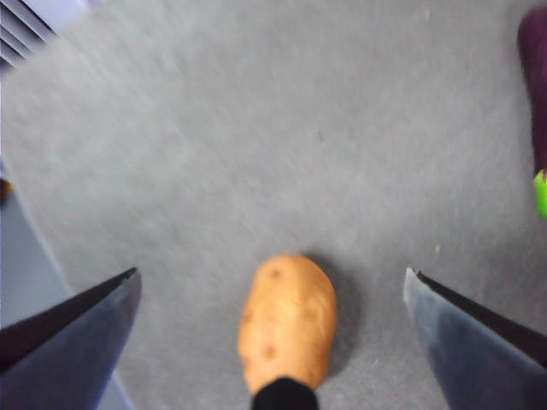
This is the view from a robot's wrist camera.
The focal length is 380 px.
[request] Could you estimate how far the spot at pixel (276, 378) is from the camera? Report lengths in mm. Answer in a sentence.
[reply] From where the picture was taken, the spot at pixel (276, 378) is about 219 mm away.
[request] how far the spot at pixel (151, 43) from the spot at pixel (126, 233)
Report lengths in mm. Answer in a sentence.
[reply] A string stretched from the spot at pixel (151, 43) to the spot at pixel (126, 233) would measure 196 mm.
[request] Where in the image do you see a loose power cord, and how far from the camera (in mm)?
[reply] This image doesn't seem to have a loose power cord in it.
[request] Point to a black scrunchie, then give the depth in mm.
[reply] I'd need a view that shows the black scrunchie, and this one doesn't.
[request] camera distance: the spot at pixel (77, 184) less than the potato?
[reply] No
